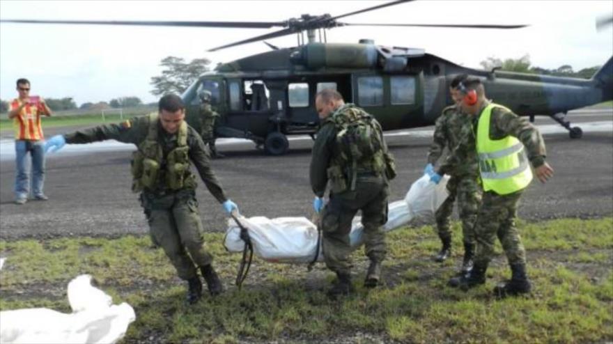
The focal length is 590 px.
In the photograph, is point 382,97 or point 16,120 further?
point 382,97

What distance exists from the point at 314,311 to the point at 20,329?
2.27 metres

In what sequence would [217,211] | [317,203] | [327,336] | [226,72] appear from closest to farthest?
[327,336] → [317,203] → [217,211] → [226,72]

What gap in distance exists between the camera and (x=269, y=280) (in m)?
5.52

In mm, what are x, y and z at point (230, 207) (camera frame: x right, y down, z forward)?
(-663, 312, 5094)

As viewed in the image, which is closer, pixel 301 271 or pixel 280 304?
pixel 280 304

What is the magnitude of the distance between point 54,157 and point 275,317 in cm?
1415

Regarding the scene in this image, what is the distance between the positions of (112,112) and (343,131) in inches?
2178

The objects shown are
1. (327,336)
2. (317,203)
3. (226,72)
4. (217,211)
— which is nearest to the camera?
(327,336)

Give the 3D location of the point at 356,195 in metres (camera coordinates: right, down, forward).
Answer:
(0.42, 0.20, 4.94)

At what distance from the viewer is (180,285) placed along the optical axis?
17.9 ft

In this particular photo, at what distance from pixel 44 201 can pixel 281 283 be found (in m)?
5.86

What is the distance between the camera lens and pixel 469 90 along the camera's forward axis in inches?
191

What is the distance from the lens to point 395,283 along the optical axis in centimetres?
534

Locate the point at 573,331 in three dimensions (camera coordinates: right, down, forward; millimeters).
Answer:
(1883, 1122, 4129)

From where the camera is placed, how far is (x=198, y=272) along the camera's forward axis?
18.7 feet

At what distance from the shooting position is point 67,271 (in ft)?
19.5

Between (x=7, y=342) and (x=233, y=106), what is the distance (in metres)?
12.4

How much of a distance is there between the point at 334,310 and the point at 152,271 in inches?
82.3

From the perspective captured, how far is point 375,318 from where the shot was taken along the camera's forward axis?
4.51m

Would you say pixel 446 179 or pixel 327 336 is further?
pixel 446 179

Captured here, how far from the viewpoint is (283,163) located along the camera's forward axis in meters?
13.7

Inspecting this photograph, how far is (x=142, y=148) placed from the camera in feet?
15.6
